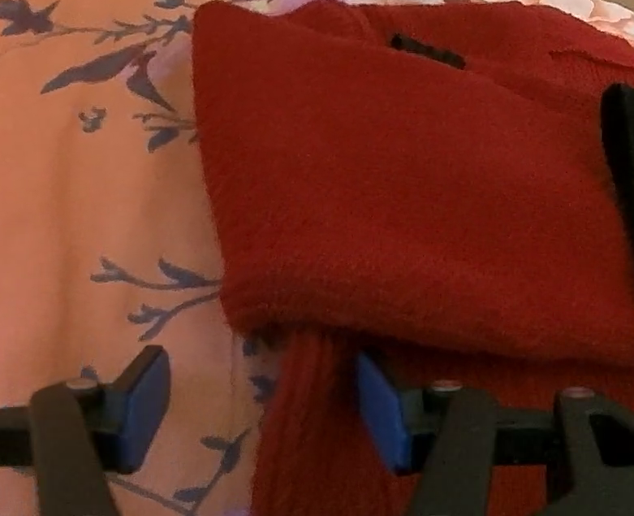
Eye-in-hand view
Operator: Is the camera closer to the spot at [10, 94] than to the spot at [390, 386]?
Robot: no
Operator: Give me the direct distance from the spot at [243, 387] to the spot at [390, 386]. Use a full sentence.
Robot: The 3D distance between the spot at [243, 387] and the spot at [390, 386] comes to 6.8 cm.
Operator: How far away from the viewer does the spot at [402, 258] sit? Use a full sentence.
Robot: From the lens, the spot at [402, 258] is about 16.6 cm away.
